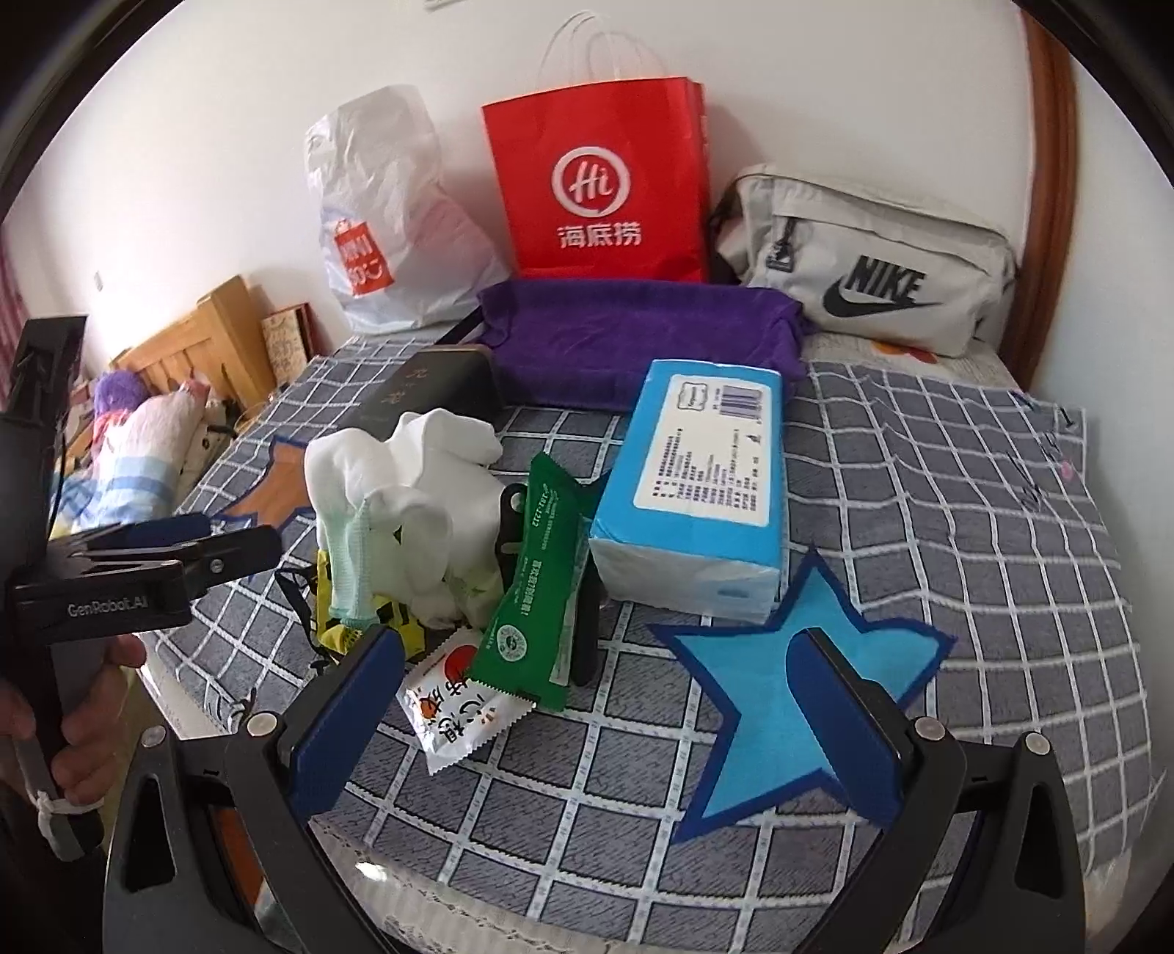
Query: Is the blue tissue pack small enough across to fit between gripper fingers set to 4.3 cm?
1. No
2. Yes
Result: 1.
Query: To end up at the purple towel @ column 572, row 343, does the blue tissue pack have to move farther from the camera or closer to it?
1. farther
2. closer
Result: 1.
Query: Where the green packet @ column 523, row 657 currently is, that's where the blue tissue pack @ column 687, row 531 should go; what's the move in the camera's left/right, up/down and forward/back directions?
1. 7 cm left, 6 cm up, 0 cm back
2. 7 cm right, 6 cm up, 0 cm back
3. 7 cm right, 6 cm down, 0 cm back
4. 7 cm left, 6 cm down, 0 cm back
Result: 4.
